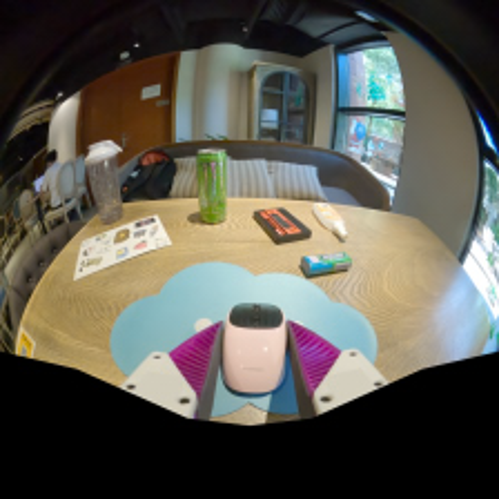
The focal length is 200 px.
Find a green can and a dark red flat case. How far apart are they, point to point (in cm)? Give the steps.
Green can: at (212, 186), depth ≈ 36.3 cm
Dark red flat case: at (281, 223), depth ≈ 39.1 cm
Difference across the image ≈ 15.5 cm
Depth difference = 39.1 - 36.3 = 2.8 cm
Total distance = sqrt(difference across the image^2 + depth difference^2) = sqrt(15.5^2 + 2.8^2) = 15.8 cm
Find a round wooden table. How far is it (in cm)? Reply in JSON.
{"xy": [402, 279], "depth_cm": 27.7}
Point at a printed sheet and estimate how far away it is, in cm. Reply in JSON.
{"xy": [123, 241], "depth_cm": 34.2}
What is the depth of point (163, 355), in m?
0.093
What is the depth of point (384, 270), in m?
0.299
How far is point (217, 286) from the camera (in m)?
0.260
